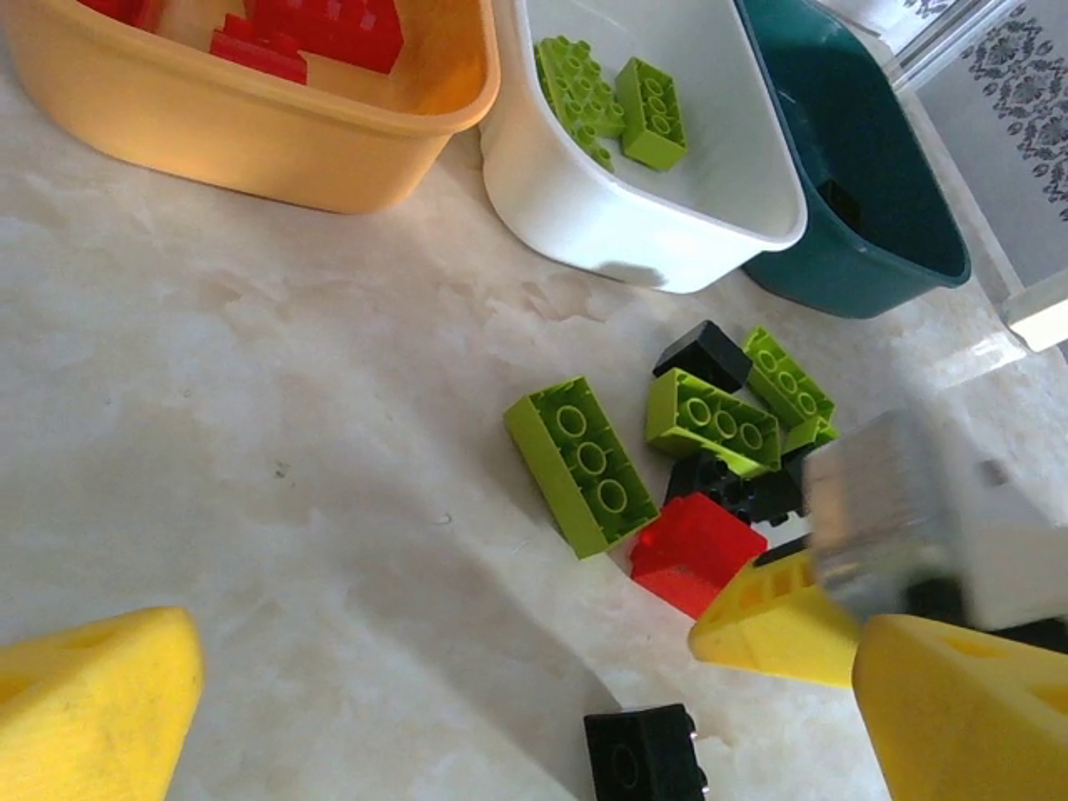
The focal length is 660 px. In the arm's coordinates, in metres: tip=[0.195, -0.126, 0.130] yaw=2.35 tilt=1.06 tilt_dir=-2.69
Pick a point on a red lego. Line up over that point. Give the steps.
Red lego: at (695, 546)
Where the gripper would land: (310, 708)
Error right in the image: about 0.124 m
Error up in the image: about 0.060 m
Image right, in the arm's axes = (cos(yaw), sin(yaw)) = (cos(2.35), sin(2.35)) = (-0.703, 0.711)
Image up, in the arm's axes = (-sin(yaw), cos(yaw)) = (-0.711, -0.703)
Move = error right * image right + error up * image up = 0.124 * (-0.703, 0.711) + 0.060 * (-0.711, -0.703) = (-0.130, 0.046) m
New position = tip + move = (0.195, -0.126) + (-0.130, 0.046) = (0.065, -0.080) m
Distance to move = sqrt((-0.130)^2 + 0.046^2) = 0.138 m
Lined up to begin with (within 0.02 m)? 0.138 >= 0.02, so no
